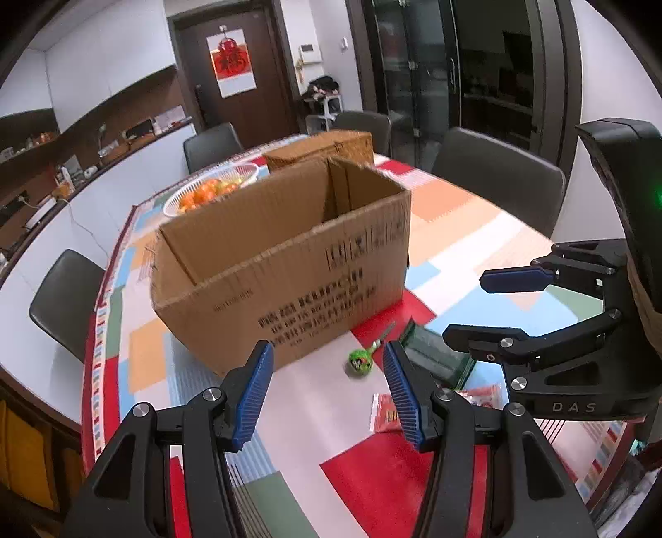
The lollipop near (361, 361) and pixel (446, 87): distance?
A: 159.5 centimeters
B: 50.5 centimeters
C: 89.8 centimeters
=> A
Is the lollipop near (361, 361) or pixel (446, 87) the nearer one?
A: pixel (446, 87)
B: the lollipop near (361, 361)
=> B
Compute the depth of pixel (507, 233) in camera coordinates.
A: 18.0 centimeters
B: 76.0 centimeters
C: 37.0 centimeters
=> C
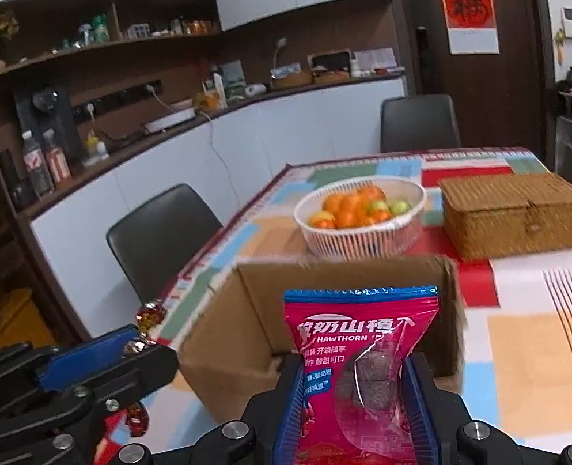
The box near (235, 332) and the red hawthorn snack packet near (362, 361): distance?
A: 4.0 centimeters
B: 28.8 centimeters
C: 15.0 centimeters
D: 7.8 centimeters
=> B
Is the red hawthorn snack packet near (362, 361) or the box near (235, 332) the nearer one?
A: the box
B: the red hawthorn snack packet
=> B
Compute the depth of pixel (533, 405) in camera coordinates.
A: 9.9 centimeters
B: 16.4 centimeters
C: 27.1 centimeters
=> C
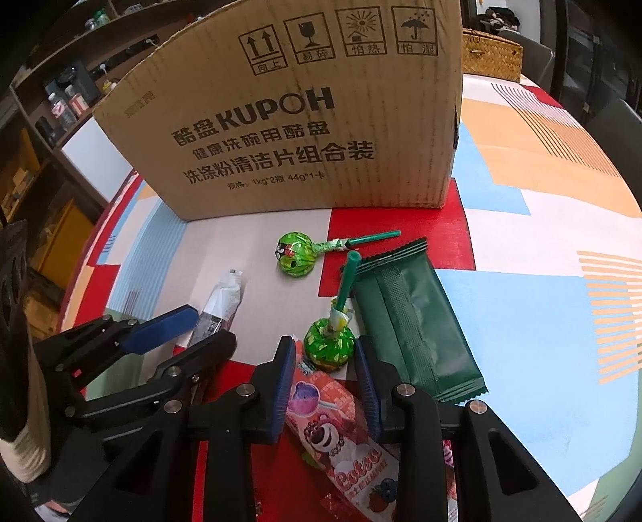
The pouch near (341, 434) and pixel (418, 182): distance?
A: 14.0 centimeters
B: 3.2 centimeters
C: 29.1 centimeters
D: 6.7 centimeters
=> A
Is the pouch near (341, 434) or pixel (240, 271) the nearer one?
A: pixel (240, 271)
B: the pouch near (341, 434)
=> B
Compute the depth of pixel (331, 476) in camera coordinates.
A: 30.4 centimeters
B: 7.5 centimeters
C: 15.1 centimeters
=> B
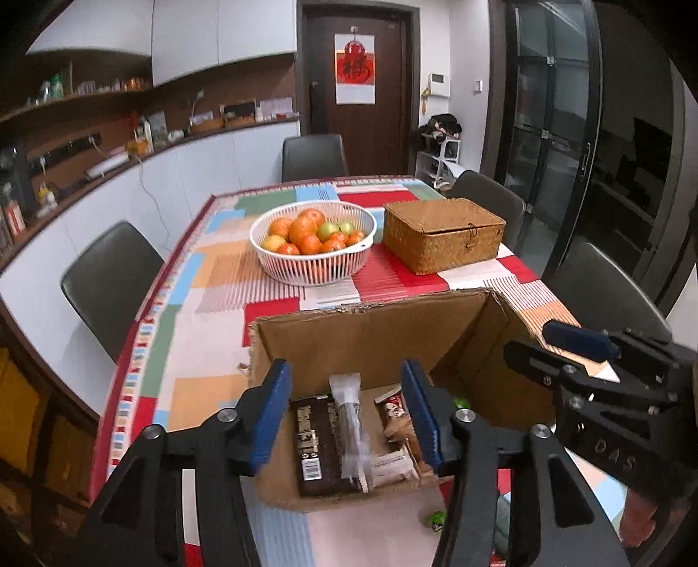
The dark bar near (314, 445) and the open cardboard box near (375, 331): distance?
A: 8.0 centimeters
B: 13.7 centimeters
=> B
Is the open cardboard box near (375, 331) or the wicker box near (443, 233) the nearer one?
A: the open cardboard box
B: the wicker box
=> A
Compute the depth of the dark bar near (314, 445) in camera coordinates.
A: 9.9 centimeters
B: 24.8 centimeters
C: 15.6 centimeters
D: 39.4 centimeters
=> B
